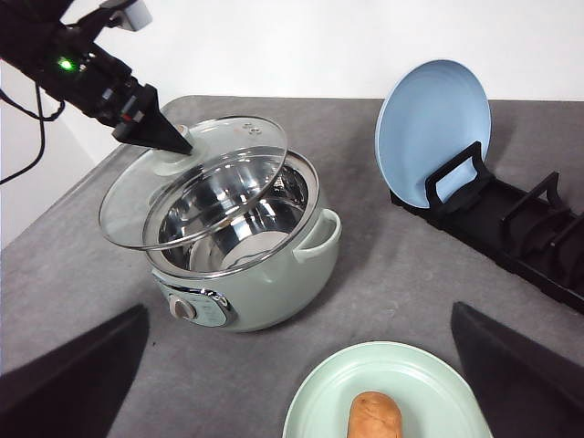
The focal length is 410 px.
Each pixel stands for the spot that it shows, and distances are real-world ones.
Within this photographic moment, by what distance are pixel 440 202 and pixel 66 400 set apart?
0.558 metres

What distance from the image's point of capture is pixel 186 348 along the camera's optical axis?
21.74 inches

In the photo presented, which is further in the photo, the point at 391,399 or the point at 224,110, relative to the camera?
the point at 224,110

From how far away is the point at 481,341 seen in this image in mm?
97

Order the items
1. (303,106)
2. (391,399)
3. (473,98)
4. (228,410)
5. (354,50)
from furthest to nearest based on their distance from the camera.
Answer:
(303,106) > (354,50) > (473,98) > (228,410) > (391,399)

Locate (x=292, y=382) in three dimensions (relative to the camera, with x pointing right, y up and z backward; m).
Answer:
(-0.009, -0.192, -0.482)

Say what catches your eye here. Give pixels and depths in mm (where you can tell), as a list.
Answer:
- sage-green steamer (247,236): 631 mm
- glass lid (197,188)
- orange-brown potato (374,416): 386 mm
- blue plate (433,127): 591 mm
- black rack (511,228): 539 mm
- pale green plate (401,369): 452 mm

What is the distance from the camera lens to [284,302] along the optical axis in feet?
1.624

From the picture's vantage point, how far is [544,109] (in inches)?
27.89

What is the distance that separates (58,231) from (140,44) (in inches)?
21.29

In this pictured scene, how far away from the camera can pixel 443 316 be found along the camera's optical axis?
494 mm

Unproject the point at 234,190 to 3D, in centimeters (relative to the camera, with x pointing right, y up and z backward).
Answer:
(-9.3, 3.9, -58.7)

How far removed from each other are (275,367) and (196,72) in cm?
81.6

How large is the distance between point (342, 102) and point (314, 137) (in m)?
0.125

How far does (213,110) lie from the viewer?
1.022 meters

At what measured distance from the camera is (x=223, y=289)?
45.8 cm

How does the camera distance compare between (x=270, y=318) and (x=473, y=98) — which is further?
(x=473, y=98)

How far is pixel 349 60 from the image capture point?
0.847 m
